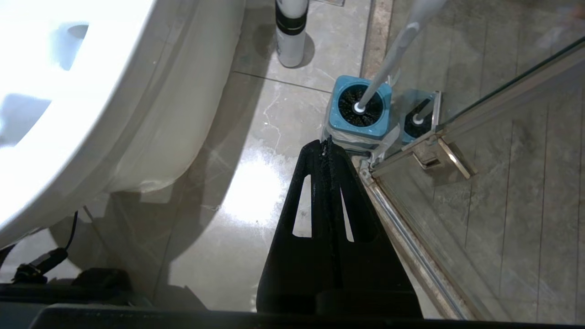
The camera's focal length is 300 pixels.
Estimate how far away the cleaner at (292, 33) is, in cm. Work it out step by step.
Physical span: about 6.0 cm
Endpoints: (276, 33), (305, 33)
Span in pixels = 305 - 276 = 29 px
Depth = focal length * physical span / span in pixels = 300 * 6.0 / 29 = 62.1 cm
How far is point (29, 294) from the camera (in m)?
0.40
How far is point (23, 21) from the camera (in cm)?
43.1
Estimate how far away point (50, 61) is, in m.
0.45
